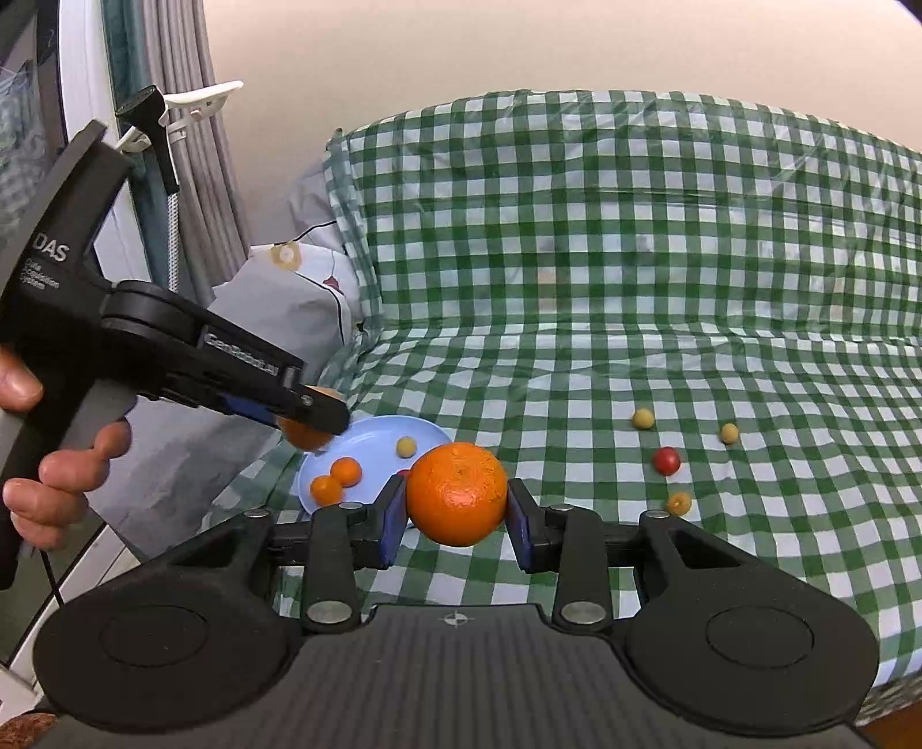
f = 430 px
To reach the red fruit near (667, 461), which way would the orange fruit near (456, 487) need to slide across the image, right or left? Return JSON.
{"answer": "right"}
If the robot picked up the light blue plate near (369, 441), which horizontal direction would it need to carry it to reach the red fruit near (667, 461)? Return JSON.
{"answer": "right"}
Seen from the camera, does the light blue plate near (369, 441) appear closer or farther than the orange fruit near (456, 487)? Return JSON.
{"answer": "farther"}
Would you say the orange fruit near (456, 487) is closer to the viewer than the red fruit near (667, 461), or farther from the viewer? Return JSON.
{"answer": "closer"}
